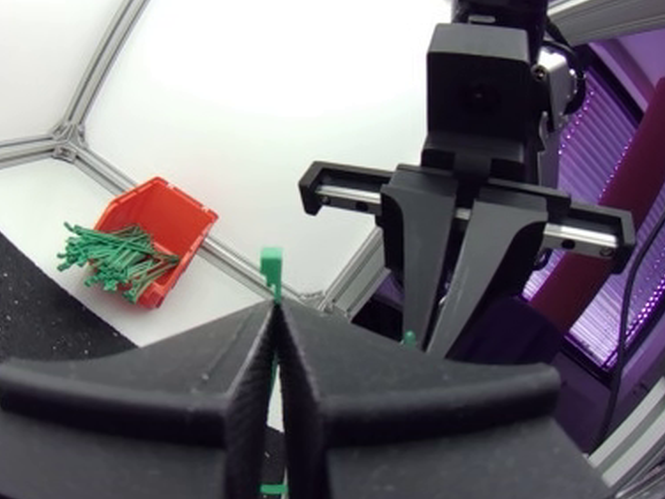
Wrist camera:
**the camera and pixel (x=535, y=232) less than 9 inches apart?**
yes

**Pixel (x=223, y=18) is how far from the camera (inches)?**
It's 27.1 inches away.

**Distance of pixel (x=504, y=216) from the lens (inches)?**
Somewhere near 5.6 inches.

**How far back from the lens is pixel (x=499, y=66) (inches)?**
Approximately 5.2 inches.

**In this image, which is closer: pixel (x=547, y=285) or pixel (x=137, y=319)?**
Looks like pixel (x=137, y=319).

